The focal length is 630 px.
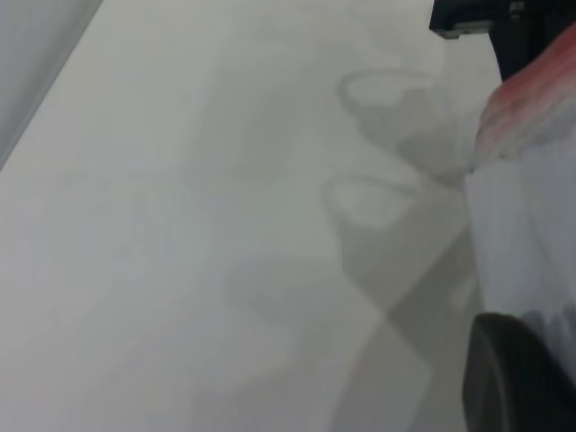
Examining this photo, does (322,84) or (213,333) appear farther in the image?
(322,84)

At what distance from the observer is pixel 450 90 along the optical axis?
1.483 ft

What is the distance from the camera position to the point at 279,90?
448mm

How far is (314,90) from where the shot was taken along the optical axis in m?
0.449

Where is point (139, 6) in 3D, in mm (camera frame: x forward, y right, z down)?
(513, -120, -169)

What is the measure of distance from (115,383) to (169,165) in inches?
5.77

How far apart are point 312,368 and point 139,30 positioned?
0.310 m

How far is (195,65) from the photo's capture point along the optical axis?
0.464 metres

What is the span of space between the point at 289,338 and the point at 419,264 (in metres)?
0.086

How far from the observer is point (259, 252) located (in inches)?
14.00

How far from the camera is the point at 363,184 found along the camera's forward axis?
1.279 ft

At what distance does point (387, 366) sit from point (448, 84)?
9.11 inches

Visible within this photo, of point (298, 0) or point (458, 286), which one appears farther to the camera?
point (298, 0)

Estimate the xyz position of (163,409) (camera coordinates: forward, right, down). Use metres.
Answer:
(0.297, -0.058, 0.091)

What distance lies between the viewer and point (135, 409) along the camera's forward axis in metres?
0.297

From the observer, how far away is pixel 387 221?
37.2cm

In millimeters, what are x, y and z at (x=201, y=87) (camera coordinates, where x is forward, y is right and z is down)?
(448, -61, -91)

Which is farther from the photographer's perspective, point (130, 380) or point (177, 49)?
point (177, 49)

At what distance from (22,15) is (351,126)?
0.255m

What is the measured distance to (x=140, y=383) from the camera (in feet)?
0.999

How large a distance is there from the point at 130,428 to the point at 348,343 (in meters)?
0.112
